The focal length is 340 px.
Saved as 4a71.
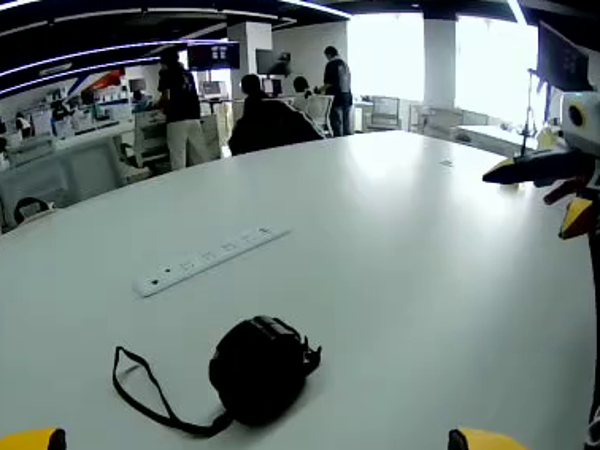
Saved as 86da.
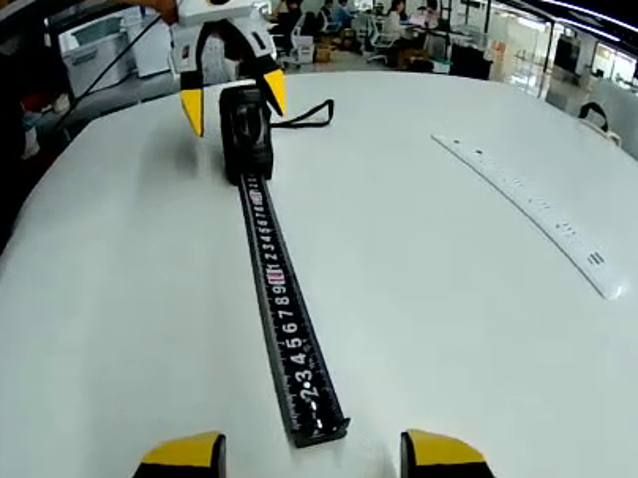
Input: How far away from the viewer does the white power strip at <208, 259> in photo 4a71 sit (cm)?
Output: 52.7 cm.
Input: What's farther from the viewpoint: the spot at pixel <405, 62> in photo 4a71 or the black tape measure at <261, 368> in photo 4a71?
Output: The spot at pixel <405, 62> in photo 4a71.
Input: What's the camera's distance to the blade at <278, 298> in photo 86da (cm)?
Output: 18.6 cm.
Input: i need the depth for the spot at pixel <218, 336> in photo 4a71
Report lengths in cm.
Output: 36.6 cm.
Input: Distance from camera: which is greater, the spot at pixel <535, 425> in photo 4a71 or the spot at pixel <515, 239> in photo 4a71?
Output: The spot at pixel <515, 239> in photo 4a71.
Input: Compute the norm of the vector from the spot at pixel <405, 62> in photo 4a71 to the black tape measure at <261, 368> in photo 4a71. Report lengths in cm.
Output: 622.5 cm.
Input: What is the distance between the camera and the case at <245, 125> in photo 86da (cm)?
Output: 28.1 cm.
